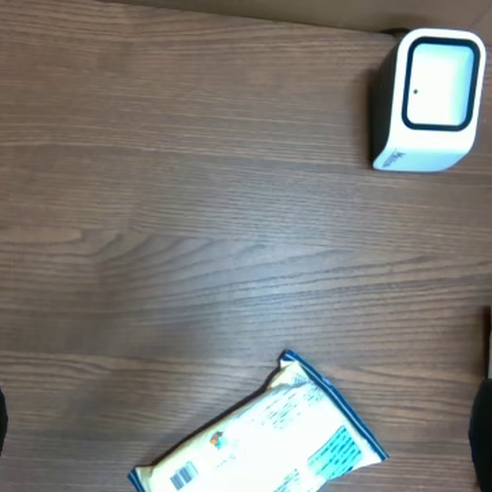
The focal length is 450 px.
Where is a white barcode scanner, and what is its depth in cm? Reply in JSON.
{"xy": [427, 88], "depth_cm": 41.8}
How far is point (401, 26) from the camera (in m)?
0.496
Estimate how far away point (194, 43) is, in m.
0.485
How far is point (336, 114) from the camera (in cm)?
49.0
